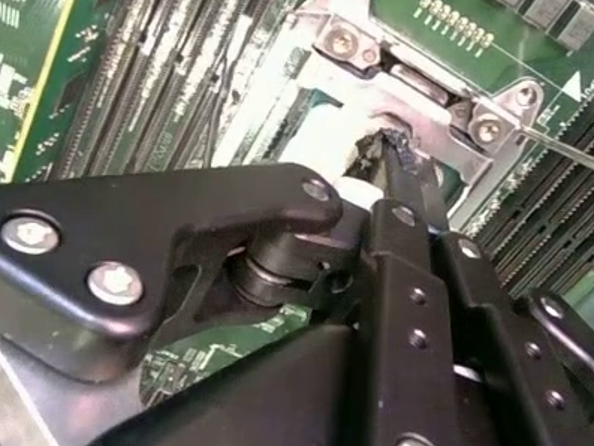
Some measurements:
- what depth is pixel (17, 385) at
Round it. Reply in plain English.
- Looking through the camera, pixel (17, 385) is about 0.07 m away.
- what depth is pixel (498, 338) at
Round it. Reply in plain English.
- Looking through the camera, pixel (498, 338) is about 0.09 m away.
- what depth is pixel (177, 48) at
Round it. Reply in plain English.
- Looking through the camera, pixel (177, 48) is about 0.16 m away.
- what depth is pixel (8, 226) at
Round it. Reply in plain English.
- Looking through the camera, pixel (8, 226) is about 0.07 m away.
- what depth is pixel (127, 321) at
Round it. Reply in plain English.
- Looking through the camera, pixel (127, 321) is about 0.07 m away.
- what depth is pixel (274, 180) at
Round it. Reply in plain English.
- Looking through the camera, pixel (274, 180) is about 0.11 m away.
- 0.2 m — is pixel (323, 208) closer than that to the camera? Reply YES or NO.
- YES
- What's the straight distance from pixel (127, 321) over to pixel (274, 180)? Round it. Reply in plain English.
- The estimated distance from pixel (274, 180) to pixel (127, 321) is 0.05 m.
